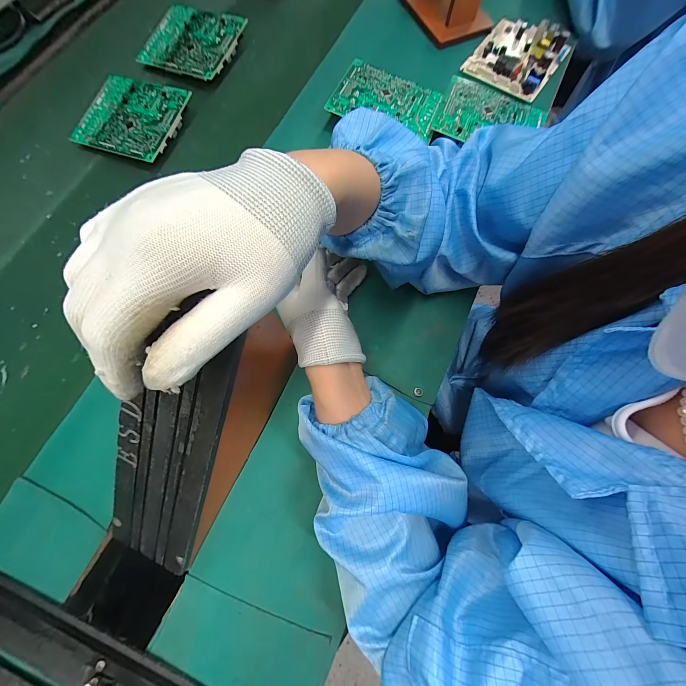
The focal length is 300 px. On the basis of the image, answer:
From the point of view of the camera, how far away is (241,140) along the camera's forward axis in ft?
1.57

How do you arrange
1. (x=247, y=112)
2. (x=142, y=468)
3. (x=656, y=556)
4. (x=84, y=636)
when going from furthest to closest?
1. (x=247, y=112)
2. (x=84, y=636)
3. (x=142, y=468)
4. (x=656, y=556)

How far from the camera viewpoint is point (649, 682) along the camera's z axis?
0.372ft

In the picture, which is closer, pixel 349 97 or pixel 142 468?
pixel 142 468

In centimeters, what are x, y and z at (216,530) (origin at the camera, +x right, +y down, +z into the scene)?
(-12.0, 17.8, 28.0)

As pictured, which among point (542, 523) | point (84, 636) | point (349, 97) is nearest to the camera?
point (542, 523)

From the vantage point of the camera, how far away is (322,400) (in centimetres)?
25.1

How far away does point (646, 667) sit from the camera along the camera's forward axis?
0.12 m

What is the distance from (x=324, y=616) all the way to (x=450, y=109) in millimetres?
582

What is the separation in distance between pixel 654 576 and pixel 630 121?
231mm

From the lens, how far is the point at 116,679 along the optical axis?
0.24m

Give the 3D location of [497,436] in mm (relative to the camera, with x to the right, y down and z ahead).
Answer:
(141, 85, 269)

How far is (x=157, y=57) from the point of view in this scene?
450mm

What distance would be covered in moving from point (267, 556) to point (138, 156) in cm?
50.7

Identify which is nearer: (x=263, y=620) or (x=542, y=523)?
(x=542, y=523)

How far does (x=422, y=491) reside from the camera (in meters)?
0.23

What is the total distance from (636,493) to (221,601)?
0.33 meters

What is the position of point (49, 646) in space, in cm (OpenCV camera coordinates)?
(-24.3, 25.1, 24.4)

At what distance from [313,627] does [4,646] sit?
0.26m

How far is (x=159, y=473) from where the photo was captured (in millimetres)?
222

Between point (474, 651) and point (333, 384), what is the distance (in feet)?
0.64

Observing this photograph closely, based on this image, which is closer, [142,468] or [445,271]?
[142,468]

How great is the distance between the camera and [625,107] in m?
0.17
